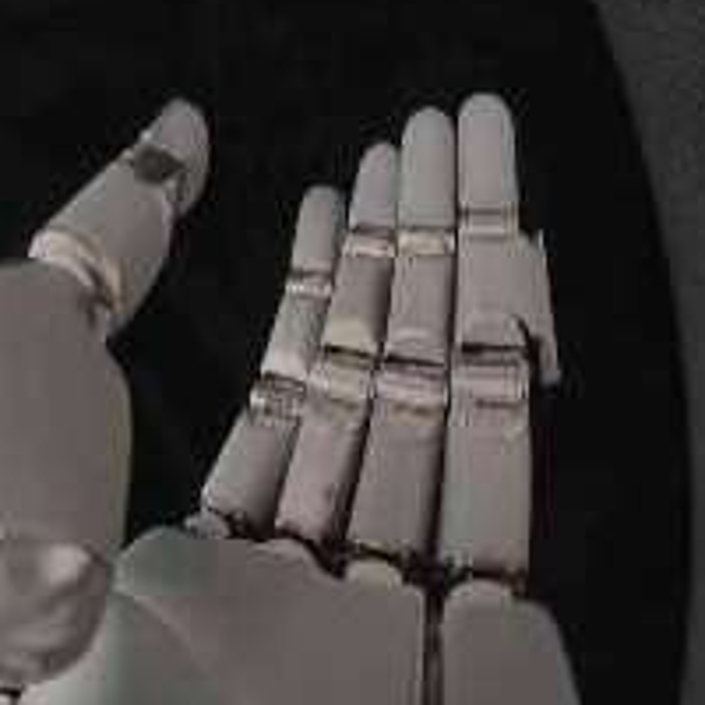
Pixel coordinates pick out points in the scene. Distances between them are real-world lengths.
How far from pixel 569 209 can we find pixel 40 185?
68.8 centimetres

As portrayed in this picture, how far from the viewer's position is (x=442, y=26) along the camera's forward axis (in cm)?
62.7

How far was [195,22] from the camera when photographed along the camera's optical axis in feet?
2.005

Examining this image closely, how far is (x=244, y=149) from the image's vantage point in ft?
1.955

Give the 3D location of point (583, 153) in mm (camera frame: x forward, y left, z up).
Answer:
(510, -267, 160)

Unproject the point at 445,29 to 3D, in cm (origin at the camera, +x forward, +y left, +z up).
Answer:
(62.7, -15.2, 34.7)

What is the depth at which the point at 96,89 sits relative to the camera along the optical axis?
590 millimetres

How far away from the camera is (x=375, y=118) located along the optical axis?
0.609 metres

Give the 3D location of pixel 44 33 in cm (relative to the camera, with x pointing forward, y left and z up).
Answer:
(59.2, 48.0, 42.0)

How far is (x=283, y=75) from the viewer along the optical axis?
611 millimetres

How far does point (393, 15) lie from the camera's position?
629mm

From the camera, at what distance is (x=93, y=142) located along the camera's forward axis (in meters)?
0.583

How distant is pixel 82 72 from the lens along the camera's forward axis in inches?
23.28
